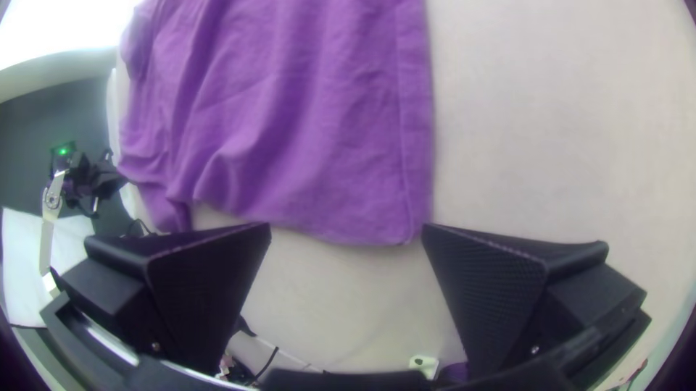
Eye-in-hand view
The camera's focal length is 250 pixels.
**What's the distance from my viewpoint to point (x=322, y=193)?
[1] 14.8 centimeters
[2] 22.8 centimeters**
1

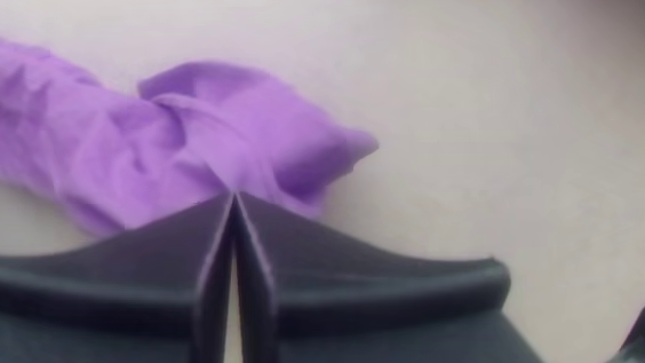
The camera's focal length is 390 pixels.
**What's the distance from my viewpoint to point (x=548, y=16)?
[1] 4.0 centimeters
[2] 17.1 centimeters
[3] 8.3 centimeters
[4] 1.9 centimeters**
2

